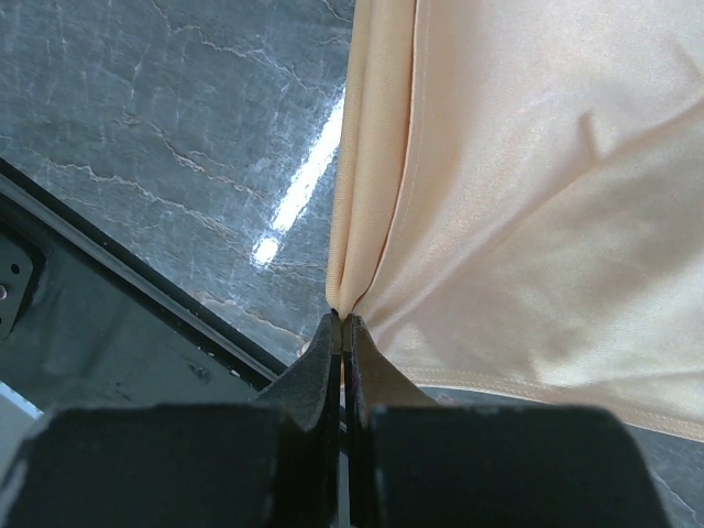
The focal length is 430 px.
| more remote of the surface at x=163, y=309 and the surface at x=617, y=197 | the surface at x=163, y=309 |
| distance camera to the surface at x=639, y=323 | 7.1 inches |
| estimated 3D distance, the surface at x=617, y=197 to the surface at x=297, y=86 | 5.7 inches |
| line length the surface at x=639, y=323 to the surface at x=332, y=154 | 6.0 inches |
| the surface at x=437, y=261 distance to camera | 7.3 inches |
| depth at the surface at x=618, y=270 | 7.0 inches |
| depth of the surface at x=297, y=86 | 7.7 inches |
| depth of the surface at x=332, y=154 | 7.8 inches |
